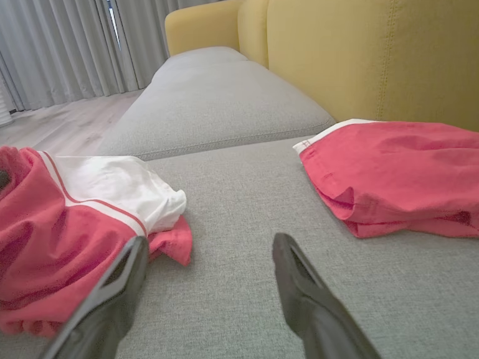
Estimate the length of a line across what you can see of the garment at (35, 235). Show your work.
Physical span: about 13.2 cm
Opposite edges: (34, 333), (36, 151)
Span in the image = sqrt((36 - 34)^2 + (333 - 151)^2) = 182 px
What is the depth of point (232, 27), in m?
2.460
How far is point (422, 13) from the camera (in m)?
0.468
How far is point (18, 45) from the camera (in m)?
3.307
